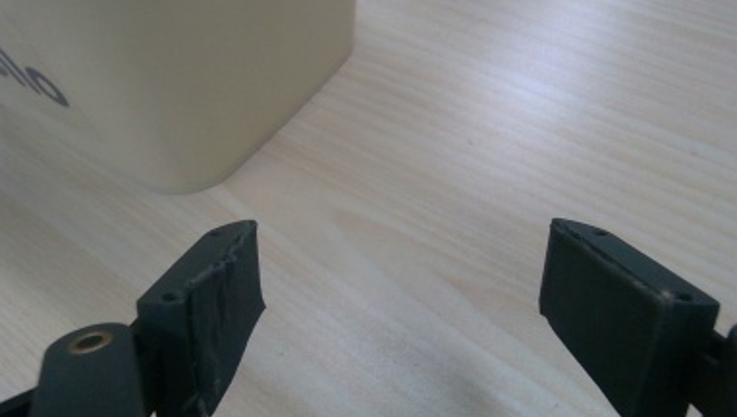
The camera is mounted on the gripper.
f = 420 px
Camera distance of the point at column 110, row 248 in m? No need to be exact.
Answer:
0.16
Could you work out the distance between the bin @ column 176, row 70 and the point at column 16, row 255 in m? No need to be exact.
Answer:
0.10
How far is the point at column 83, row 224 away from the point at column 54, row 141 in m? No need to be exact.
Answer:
0.05
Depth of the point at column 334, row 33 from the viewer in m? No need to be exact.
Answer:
0.20
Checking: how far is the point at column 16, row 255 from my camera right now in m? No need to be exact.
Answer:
0.16
